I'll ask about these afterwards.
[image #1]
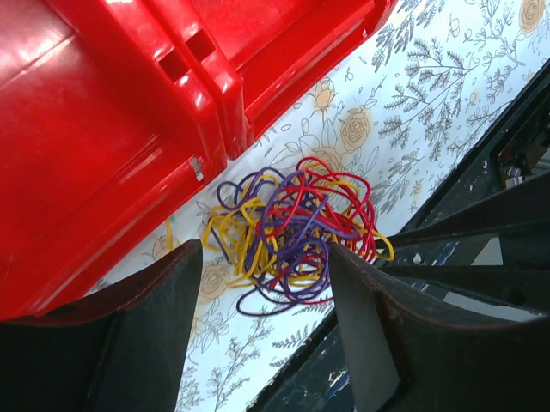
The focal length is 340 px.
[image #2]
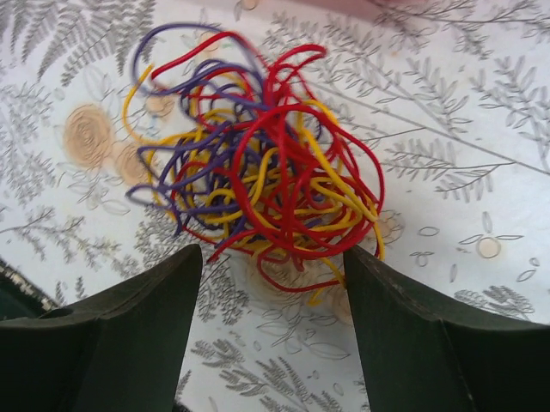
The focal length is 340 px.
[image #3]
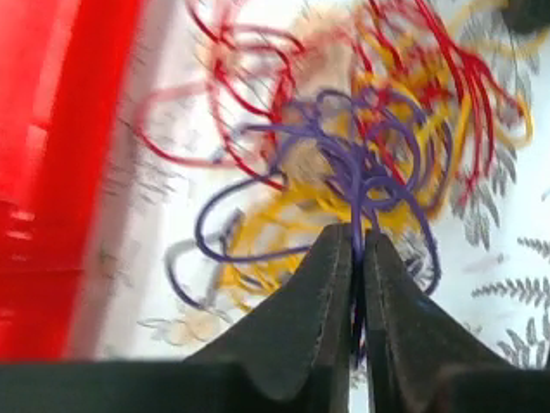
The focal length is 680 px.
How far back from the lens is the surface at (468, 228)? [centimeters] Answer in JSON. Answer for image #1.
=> {"result_cm": 16.8}
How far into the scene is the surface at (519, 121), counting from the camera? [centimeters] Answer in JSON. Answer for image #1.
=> {"result_cm": 34.7}
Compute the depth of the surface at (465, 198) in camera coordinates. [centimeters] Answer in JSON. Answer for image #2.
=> {"result_cm": 15.1}
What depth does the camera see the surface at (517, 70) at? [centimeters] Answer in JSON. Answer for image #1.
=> {"result_cm": 31.8}
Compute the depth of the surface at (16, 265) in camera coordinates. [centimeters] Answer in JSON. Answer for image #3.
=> {"result_cm": 21.6}
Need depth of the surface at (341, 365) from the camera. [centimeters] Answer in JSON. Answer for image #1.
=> {"result_cm": 33.3}
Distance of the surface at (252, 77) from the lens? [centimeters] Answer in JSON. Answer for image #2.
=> {"result_cm": 17.1}
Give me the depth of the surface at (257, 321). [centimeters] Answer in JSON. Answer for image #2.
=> {"result_cm": 18.5}
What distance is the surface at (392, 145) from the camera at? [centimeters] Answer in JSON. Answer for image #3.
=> {"result_cm": 25.3}
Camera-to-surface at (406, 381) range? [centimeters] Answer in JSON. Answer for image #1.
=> {"result_cm": 6.8}
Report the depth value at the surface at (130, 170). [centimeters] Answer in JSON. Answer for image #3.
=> {"result_cm": 26.2}
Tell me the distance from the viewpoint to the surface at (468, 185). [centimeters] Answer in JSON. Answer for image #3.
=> {"result_cm": 26.1}
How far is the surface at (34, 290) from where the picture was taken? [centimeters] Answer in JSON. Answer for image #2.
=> {"result_cm": 24.1}
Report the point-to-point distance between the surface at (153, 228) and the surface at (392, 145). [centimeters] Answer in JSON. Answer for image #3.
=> {"result_cm": 9.5}
